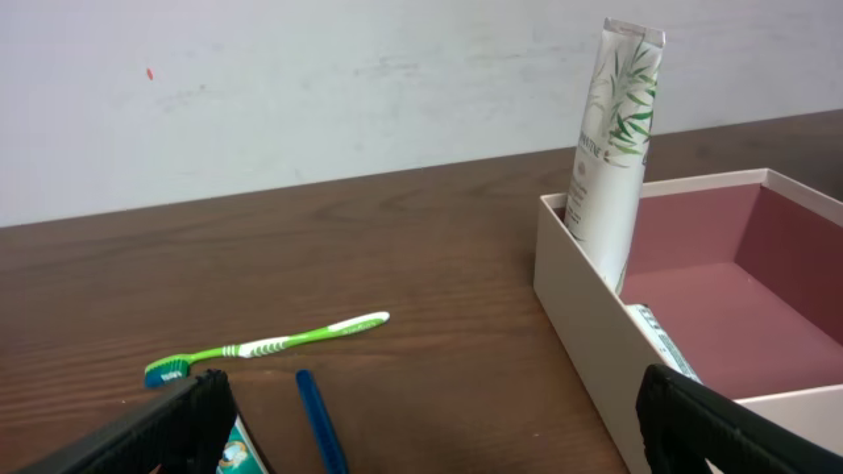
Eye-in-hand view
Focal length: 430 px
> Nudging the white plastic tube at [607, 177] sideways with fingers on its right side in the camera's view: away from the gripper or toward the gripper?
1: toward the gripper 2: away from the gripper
1
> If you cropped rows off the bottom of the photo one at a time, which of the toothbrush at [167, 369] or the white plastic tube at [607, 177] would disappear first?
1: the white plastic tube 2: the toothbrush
2
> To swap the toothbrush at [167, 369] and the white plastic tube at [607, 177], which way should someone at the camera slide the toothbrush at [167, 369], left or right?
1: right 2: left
1
